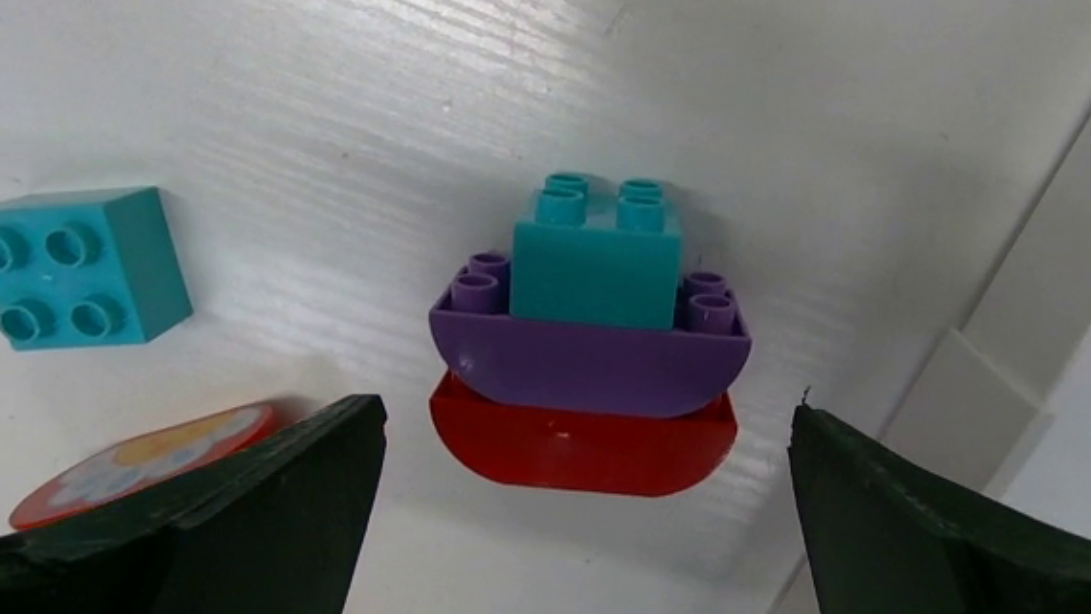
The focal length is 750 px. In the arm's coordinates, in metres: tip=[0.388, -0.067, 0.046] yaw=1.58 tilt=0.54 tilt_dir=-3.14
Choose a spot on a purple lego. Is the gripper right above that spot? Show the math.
Purple lego: pixel (521, 362)
Where the gripper would land: (582, 413)
Gap right in the picture ≈ -0.012 m
Gap up in the picture ≈ 0.011 m
Picture right, in the arm's axes = (cos(yaw), sin(yaw)) = (cos(1.58), sin(1.58)) = (-0.009, 1.000)
Picture up, in the arm's axes = (-sin(yaw), cos(yaw)) = (-1.000, -0.009)
Move = gap right · picture right + gap up · picture up = -0.012 · (-0.009, 1.000) + 0.011 · (-1.000, -0.009) = (-0.011, -0.012) m
Goal = tip + move = (0.388, -0.067) + (-0.011, -0.012) = (0.377, -0.079) m
Length of the move = √((-0.011)² + (-0.012)²) = 0.016 m
Lined up (within 0.02 m)? 0.016 < 0.02, so yes
